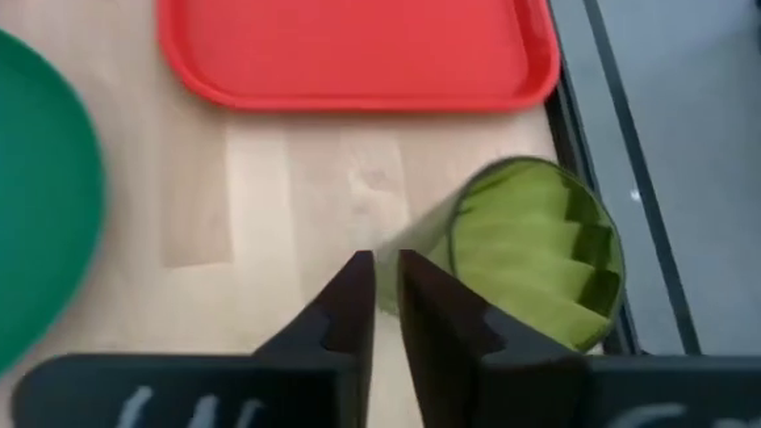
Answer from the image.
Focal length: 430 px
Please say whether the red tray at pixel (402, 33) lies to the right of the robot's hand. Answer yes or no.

yes

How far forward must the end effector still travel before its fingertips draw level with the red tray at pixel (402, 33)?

309 millimetres

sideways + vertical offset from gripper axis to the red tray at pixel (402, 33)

42 millimetres to the right, then 56 millimetres up

